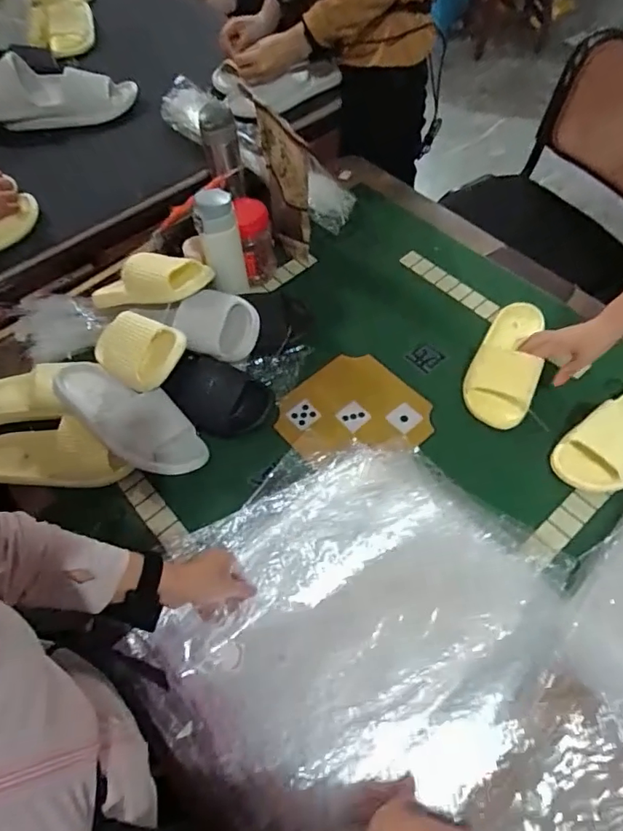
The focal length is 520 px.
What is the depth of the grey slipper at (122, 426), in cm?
80.0
